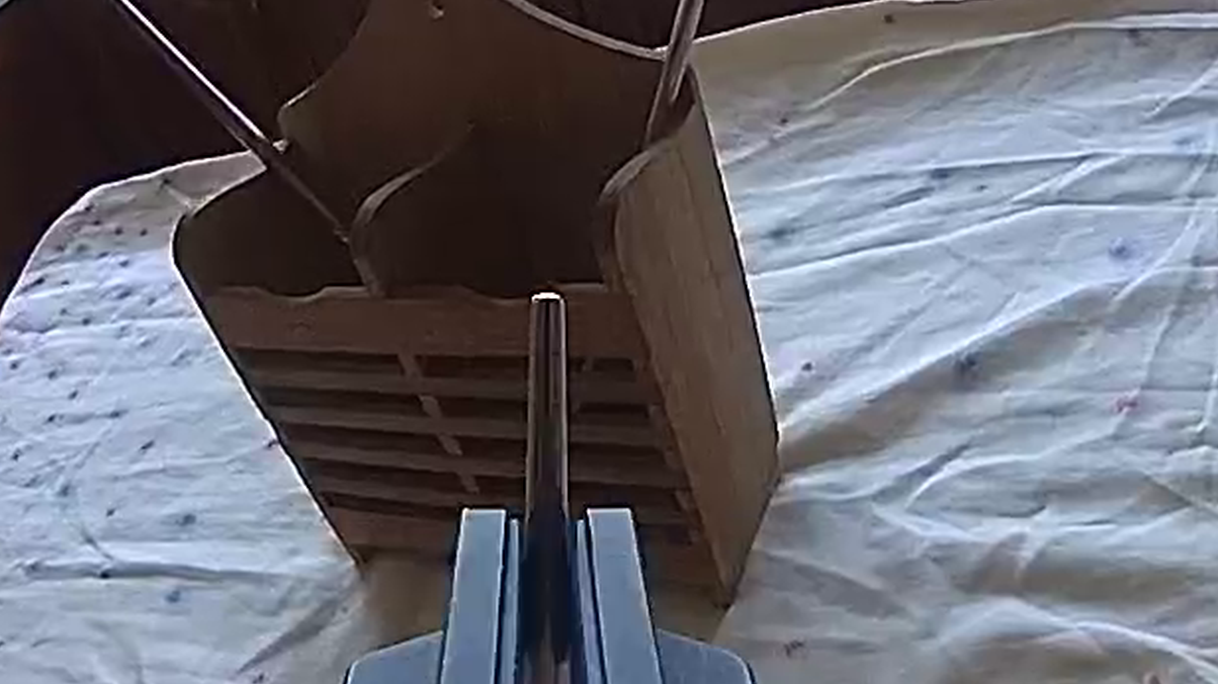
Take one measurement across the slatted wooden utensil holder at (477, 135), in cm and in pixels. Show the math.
Real span ≈ 17.0 cm
Opposite edges: (181, 222), (747, 296)
Span in pixels = √((747 - 181)² + (296 - 222)²) = 571 px
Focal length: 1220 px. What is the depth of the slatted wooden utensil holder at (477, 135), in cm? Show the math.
Depth = focal length · real span / span in pixels = 1220 · 17.0 / 571 = 36.3 cm
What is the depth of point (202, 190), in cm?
70.9
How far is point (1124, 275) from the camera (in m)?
0.40
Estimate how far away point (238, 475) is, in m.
0.48
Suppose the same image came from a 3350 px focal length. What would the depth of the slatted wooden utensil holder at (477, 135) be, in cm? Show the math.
Depth = focal length · real span / span in pixels = 3350 · 17.0 / 571 = 99.7 cm
